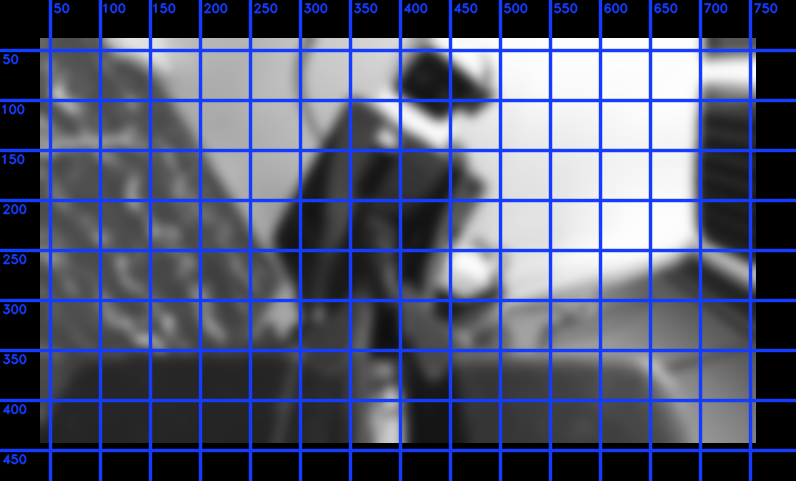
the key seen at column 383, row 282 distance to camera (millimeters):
135
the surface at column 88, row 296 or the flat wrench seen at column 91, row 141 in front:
surface at column 88, row 296
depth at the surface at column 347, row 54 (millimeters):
708
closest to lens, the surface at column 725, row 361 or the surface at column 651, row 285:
surface at column 725, row 361
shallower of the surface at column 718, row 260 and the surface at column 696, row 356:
surface at column 718, row 260
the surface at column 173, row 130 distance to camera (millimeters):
674
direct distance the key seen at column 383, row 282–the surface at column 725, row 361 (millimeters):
3696
